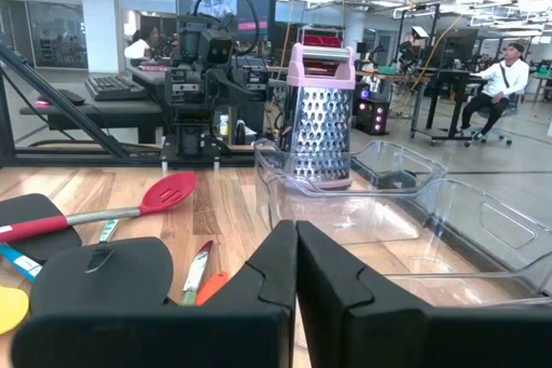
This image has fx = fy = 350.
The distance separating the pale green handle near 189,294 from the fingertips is 0.278 metres.
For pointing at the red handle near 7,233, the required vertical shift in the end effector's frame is down.
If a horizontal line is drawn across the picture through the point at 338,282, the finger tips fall above it.
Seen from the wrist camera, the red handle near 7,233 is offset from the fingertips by 0.291 metres to the left.
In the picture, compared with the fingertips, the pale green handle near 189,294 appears lower.
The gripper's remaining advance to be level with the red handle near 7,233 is 0.236 metres.
